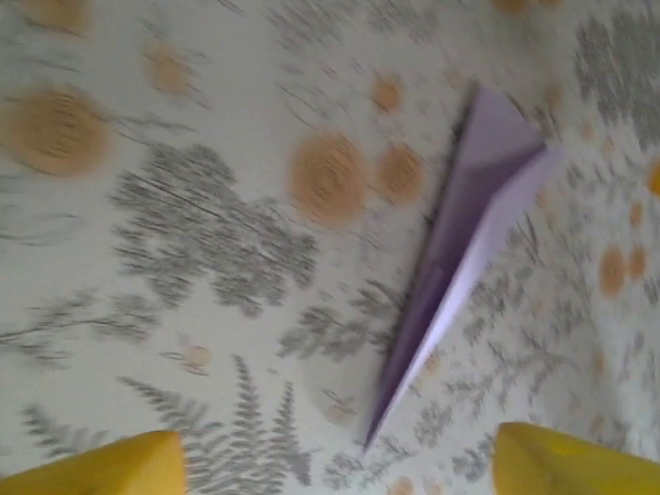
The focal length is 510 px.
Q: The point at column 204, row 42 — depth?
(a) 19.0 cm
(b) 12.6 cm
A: (a)
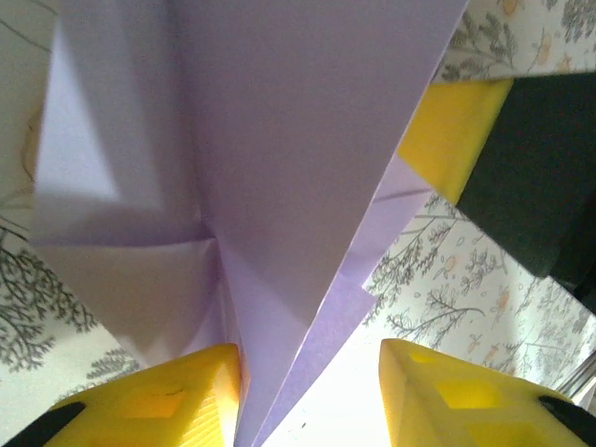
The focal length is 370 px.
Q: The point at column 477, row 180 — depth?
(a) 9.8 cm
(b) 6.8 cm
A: (a)
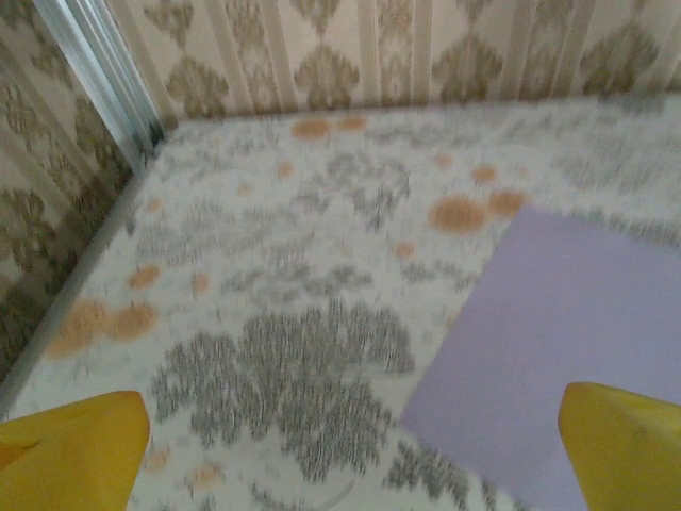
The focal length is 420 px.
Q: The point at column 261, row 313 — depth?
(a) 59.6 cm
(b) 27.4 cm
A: (b)
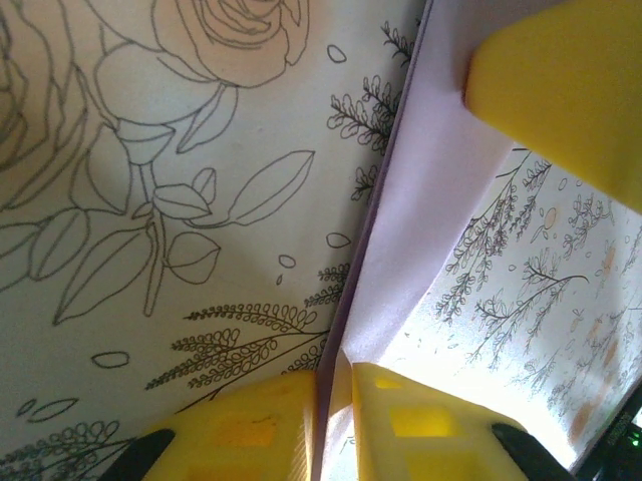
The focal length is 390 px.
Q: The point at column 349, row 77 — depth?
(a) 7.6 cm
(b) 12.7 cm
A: (a)
